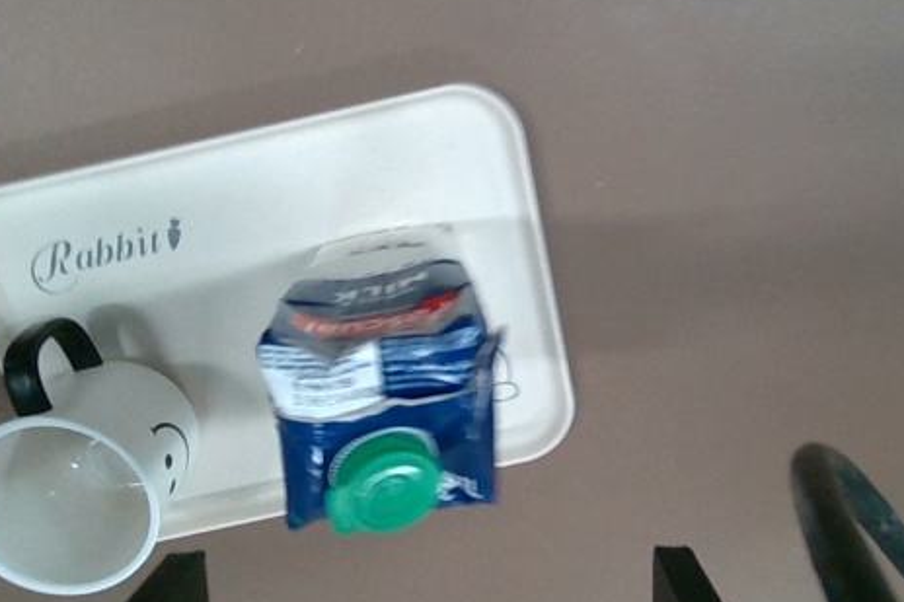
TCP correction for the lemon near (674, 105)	No lemon in this image.
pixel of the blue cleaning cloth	No blue cleaning cloth visible.
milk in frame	Yes.
